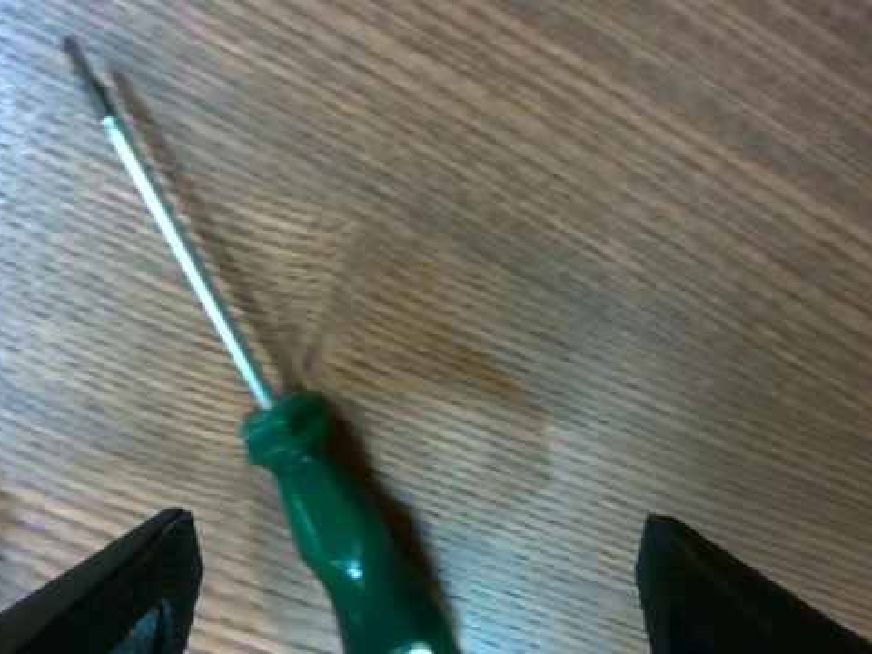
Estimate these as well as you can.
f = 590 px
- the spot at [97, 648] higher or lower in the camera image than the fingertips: lower
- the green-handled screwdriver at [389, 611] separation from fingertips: 2 cm
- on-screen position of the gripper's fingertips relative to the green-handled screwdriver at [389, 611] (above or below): above
